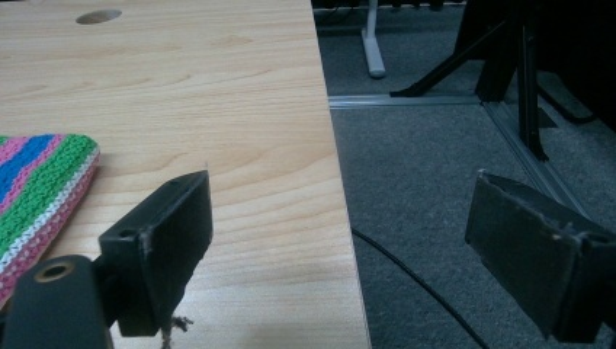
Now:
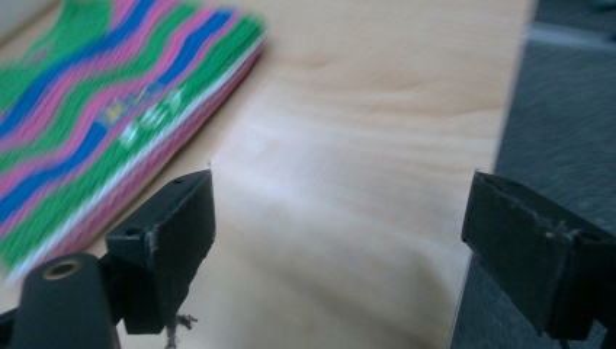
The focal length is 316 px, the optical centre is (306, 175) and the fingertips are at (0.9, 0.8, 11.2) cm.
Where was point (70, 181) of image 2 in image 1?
out of view
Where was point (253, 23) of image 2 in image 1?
[81, 140]
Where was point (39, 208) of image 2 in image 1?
out of view
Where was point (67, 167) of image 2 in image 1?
out of view
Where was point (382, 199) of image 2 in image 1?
[266, 263]
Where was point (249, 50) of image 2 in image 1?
[83, 166]
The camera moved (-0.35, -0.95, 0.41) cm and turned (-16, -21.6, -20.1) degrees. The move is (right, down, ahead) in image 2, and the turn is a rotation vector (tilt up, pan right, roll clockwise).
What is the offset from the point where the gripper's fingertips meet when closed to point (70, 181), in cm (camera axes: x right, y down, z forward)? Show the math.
Match in image 1: out of view, so can't triangulate
Depth by eye ≈ 13.6 cm
Right of the camera ≈ -10.3 cm
Down from the camera ≈ 0.2 cm
Offset = (right, down, depth) − fingertips = (-10.3, 0.2, 13.6) − (0.9, 0.8, 11.2) = (-11.2, -0.6, 2.4) cm
Between the fingers? no
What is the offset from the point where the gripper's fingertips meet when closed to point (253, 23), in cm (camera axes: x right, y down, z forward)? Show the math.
Match in image 1: (81, 140)
Lens distortion: small, but there's too little parallax to triangulate reliably
Depth by eye ≈ 17.6 cm
Right of the camera = (x − centre x) × depth / focal length = (253 − 306) × 17.6 / 316 = -3.0 cm
Down from the camera = (y − centre y) × depth / focal length = (23 − 175) × 17.6 / 316 = -8.5 cm
Offset = (right, down, depth) − fingertips = (-3.0, -8.5, 17.6) − (0.9, 0.8, 11.2) = (-3.9, -9.3, 6.4) cm
Between the fingers? no
